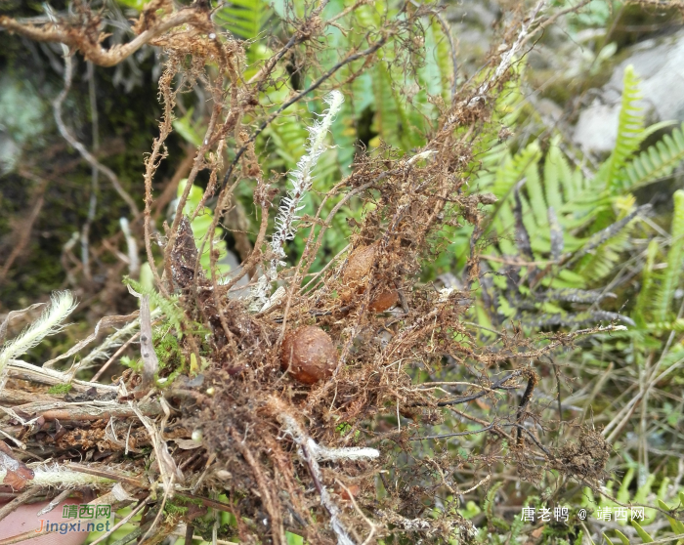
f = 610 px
1. Could you figure out which of the fern frond at 625,129 and the brown tuber at 360,279 is farther away?
fern frond
2. How long is the white fibrous strand at 297,194, as best you can tell (millimeters)? Just the number.
75
3. I'd like the real length of the brown tuber at 360,279, please. (Unit: millimeters) Just the number.
23
4. From this photo, how wide is the brown tuber at 360,279 (millimeters)? Just the number.
16
5. The white fibrous strand at 297,194 — depth (millimeters)? Just the number.
206
